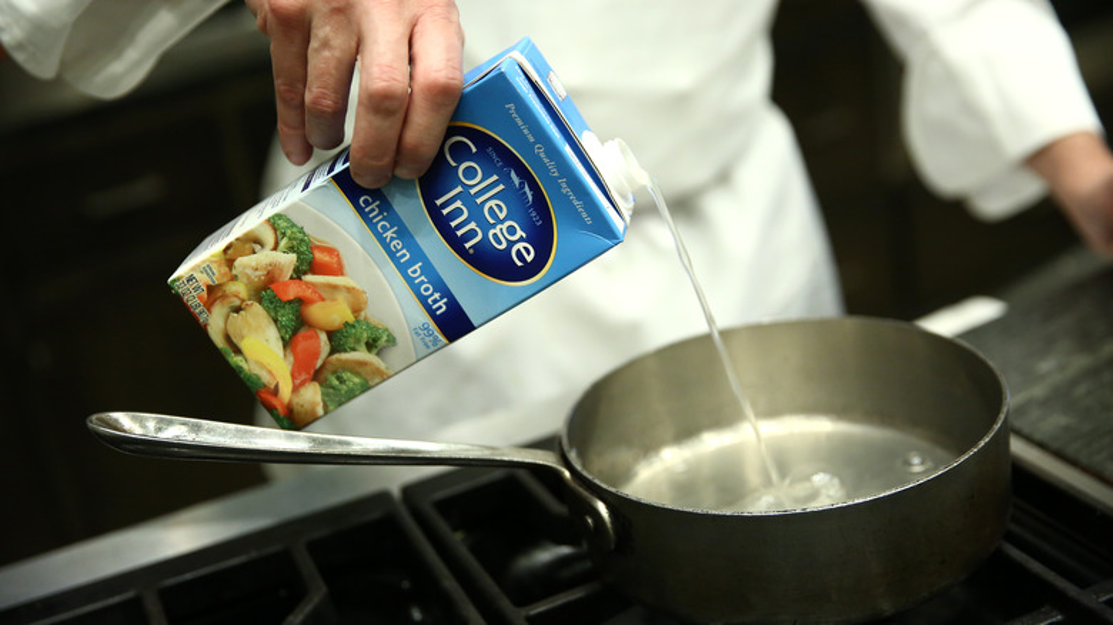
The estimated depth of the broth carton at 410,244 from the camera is 75.3 cm.
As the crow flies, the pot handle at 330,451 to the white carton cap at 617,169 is 18.9 cm.
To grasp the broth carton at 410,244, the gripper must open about 10.3 cm.
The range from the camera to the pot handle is 72.3 cm.
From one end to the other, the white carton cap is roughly 4.0 cm.
